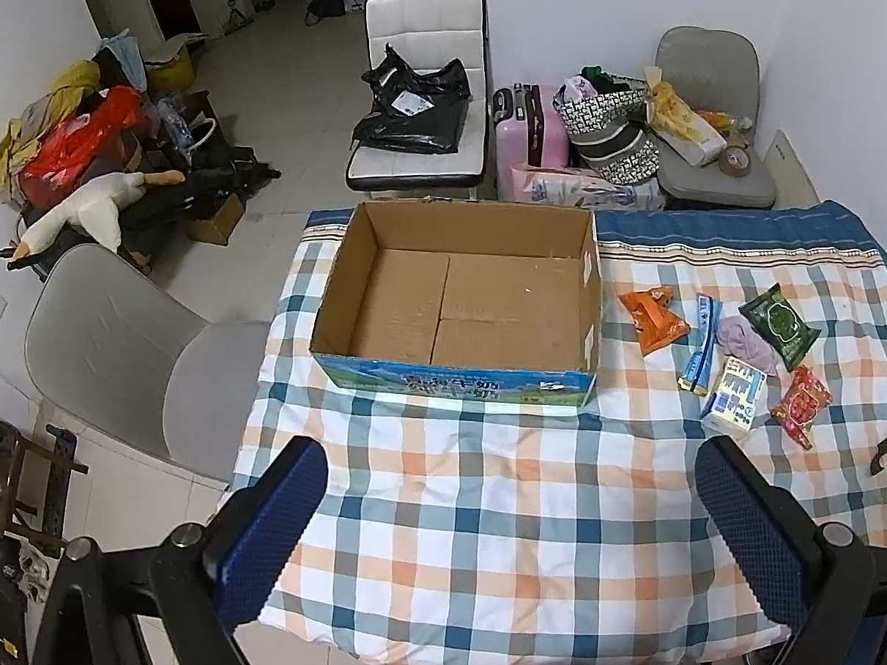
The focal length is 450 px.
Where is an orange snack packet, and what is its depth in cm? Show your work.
Location: (657, 325)
Endpoints: (645, 291), (667, 344)
Apparent size = √((667 − 645)² + (344 − 291)²) = 57 px
Physical size ≈ 8.2 cm
Distance from the camera = focal length × physical size / apparent size = 450 × 8.2 / 57 = 64.7 cm
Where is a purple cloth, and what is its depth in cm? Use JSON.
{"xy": [738, 338], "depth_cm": 61.2}
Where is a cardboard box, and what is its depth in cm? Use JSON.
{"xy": [445, 299], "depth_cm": 65.8}
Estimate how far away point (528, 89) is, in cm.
140.0
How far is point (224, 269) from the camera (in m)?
1.638
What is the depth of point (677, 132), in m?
1.264
